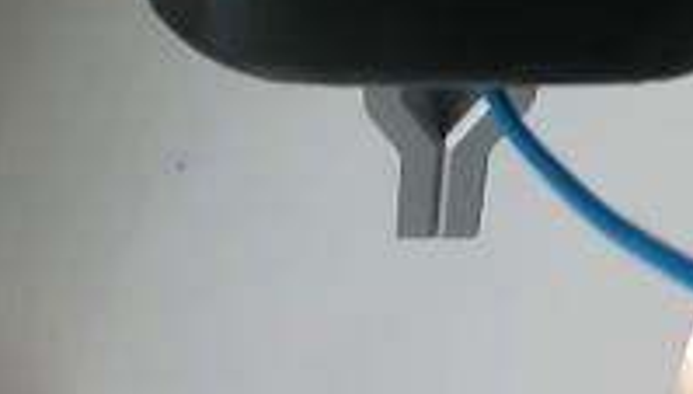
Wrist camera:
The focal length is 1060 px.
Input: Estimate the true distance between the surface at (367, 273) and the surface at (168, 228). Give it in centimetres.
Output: 30.2 centimetres
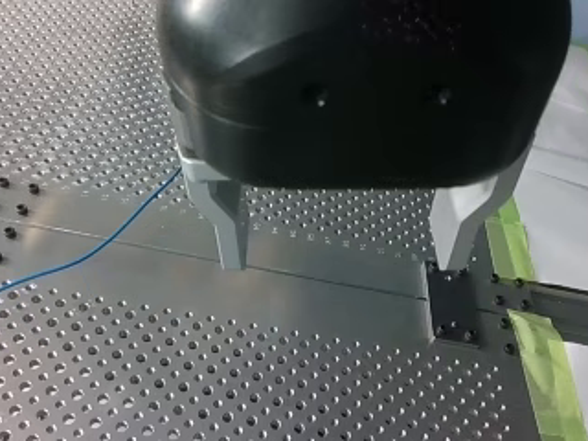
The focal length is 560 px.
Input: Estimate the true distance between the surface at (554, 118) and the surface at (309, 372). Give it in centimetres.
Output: 65.0 centimetres
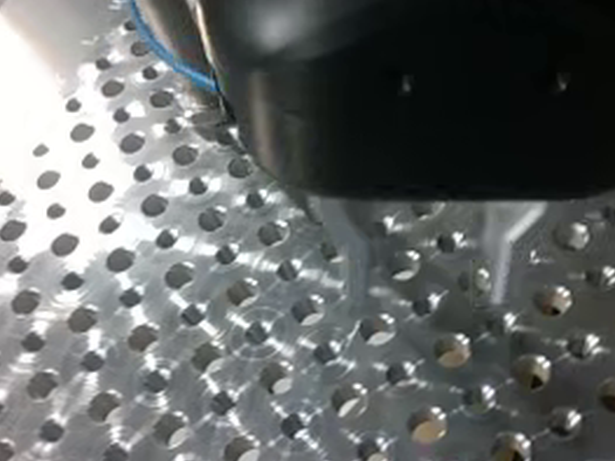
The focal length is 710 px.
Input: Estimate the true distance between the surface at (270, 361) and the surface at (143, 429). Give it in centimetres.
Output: 3.5 centimetres
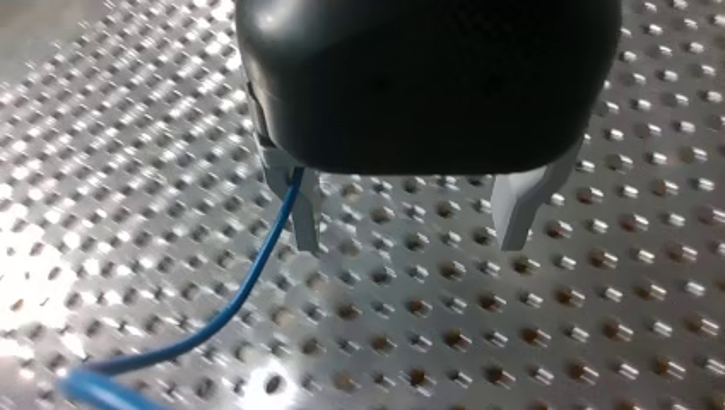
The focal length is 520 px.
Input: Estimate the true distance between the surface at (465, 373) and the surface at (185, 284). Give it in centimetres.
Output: 12.6 centimetres
